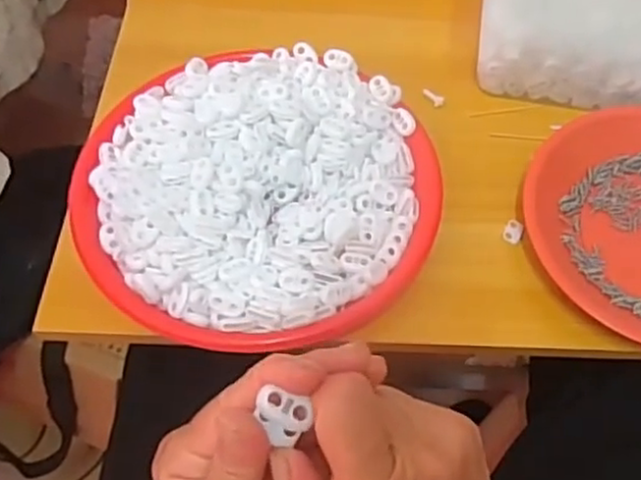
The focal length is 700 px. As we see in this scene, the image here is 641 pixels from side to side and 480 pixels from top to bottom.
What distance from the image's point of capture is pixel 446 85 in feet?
1.815

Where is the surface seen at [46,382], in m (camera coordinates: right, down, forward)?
(-0.275, 0.145, 0.733)

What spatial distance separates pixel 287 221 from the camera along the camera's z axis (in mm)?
469

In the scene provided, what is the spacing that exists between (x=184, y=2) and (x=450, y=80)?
235 millimetres

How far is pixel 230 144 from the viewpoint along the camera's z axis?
18.68 inches

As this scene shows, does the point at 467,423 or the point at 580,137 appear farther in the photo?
the point at 580,137

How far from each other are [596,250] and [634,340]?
0.243 ft

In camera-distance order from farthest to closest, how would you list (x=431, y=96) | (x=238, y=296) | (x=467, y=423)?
(x=431, y=96) > (x=238, y=296) > (x=467, y=423)

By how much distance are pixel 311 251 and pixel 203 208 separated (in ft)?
0.244

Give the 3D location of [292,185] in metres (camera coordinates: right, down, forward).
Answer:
(-0.019, -0.038, 0.482)

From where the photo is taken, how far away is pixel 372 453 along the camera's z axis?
0.242 meters

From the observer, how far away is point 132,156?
475 mm

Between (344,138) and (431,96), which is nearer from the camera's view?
(344,138)

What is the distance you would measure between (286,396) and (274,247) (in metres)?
0.207

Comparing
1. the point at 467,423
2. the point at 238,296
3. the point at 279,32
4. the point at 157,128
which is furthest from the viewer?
the point at 279,32

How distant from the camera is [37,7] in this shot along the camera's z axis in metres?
0.688

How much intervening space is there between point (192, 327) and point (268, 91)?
0.566 ft

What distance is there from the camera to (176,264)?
43.7cm

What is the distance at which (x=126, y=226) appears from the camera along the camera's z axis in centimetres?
45.2

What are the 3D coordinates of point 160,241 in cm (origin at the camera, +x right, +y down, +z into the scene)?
(-9.9, 0.1, 44.5)

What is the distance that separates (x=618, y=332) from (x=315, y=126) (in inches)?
9.65

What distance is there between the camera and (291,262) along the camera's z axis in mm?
446

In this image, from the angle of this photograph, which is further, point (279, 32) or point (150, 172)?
point (279, 32)
